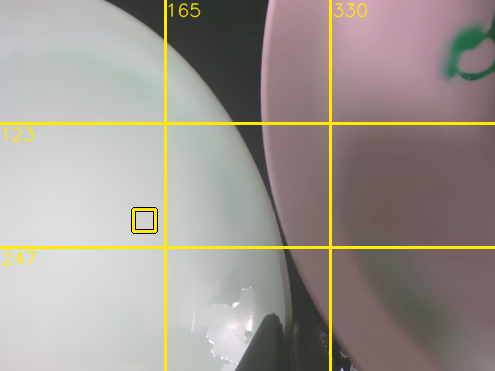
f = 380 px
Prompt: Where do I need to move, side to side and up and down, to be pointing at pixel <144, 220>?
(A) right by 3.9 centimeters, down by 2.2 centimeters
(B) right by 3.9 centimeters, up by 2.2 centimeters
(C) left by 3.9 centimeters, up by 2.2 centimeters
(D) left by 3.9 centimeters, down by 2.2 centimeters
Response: (C)

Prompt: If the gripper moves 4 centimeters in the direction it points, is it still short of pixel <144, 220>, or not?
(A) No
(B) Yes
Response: (A)

